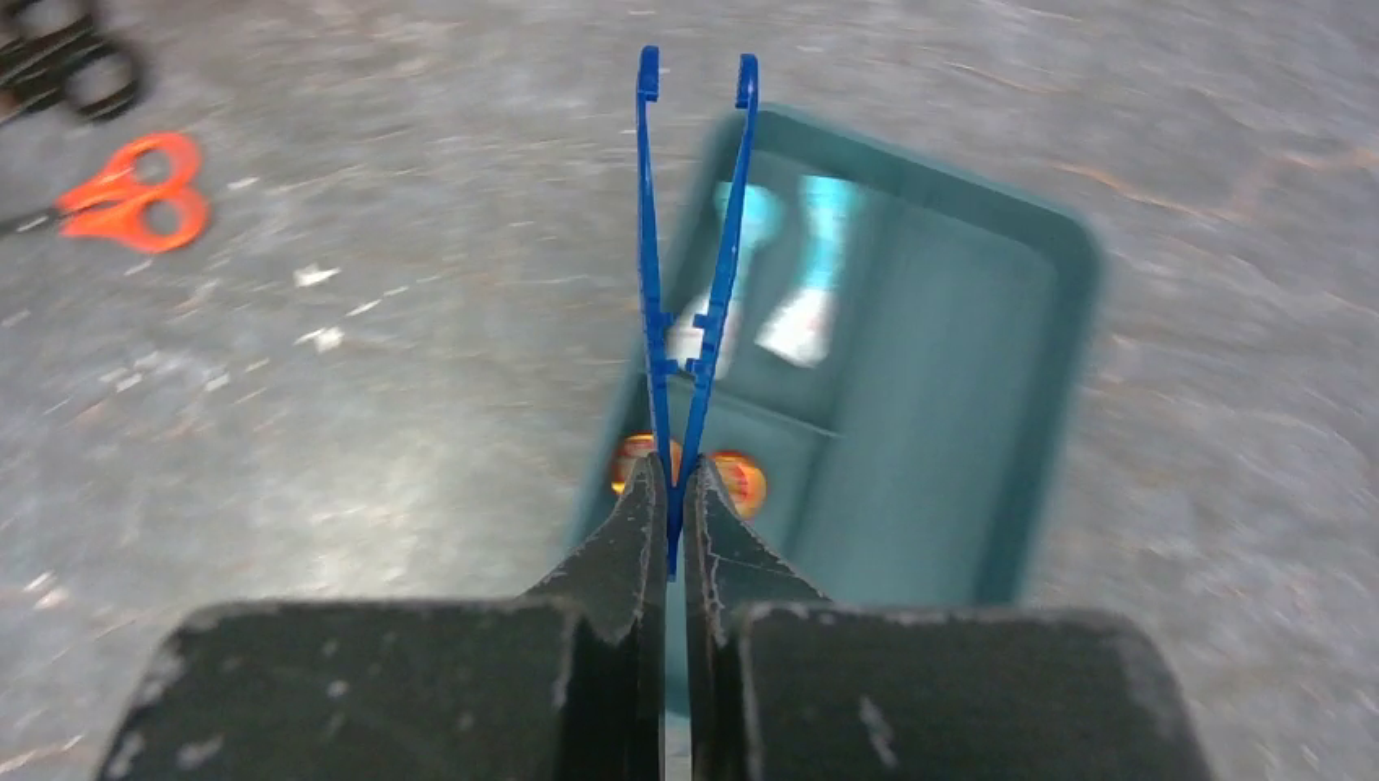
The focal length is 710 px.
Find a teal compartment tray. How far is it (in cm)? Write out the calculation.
Position in the image: (903, 438)
Opposite edges: (739, 335), (1065, 419)
Apparent span = sqrt((1065 - 739)**2 + (419 - 335)**2) = 337 px
Physical span ~ 12.1 cm
Depth = focal length * physical span / apparent span = 710 * 12.1 / 337 = 25.5 cm
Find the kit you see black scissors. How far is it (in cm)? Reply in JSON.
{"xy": [49, 52], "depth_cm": 26.4}
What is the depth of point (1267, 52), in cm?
30.0
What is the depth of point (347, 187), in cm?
26.9
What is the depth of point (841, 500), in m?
0.265
